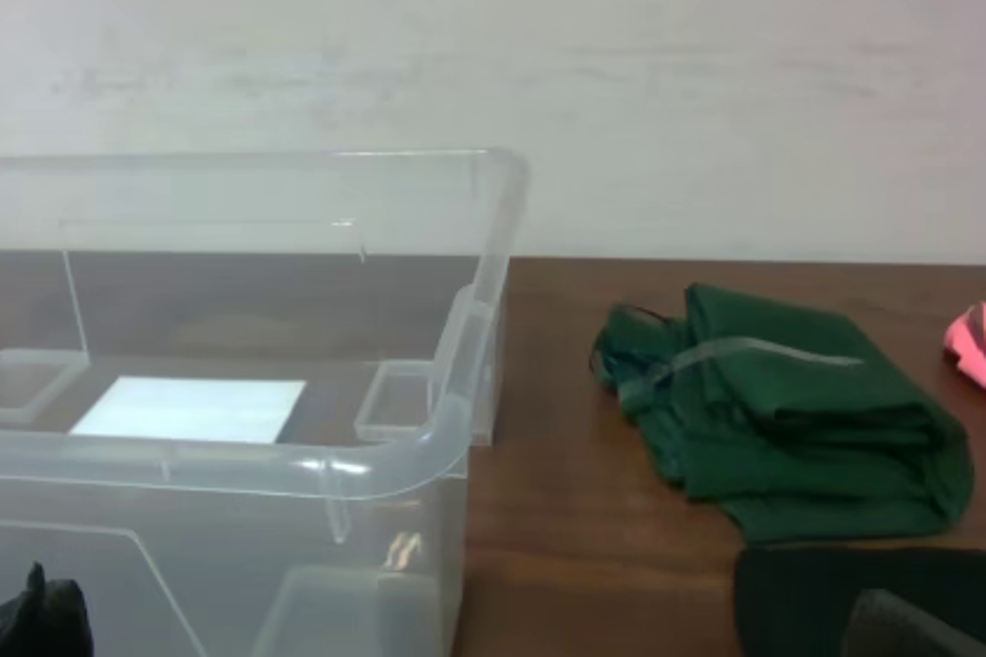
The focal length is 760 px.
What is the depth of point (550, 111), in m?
0.562
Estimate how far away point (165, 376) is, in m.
0.471
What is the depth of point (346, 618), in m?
0.227
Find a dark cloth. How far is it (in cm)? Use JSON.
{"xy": [792, 430], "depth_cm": 33.6}
